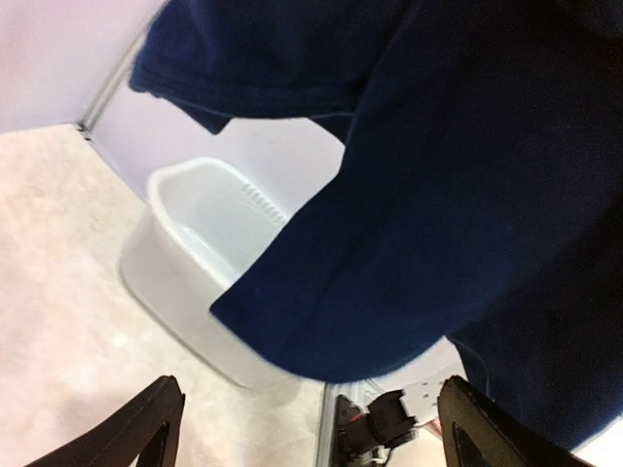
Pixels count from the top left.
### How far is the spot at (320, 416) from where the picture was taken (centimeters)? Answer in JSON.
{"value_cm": 50.3}

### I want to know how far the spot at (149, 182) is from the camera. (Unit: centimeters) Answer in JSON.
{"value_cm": 34.7}

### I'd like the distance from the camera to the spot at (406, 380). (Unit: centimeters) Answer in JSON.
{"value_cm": 66.7}

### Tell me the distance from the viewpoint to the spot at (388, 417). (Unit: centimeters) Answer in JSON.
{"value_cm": 43.1}

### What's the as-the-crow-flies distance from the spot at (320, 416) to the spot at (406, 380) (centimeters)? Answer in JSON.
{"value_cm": 25.8}

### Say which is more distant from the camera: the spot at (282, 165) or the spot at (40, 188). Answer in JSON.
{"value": "spot at (282, 165)"}

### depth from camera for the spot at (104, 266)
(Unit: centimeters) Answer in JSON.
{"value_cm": 39.0}

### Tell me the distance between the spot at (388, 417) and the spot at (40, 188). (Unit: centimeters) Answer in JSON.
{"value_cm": 61.6}

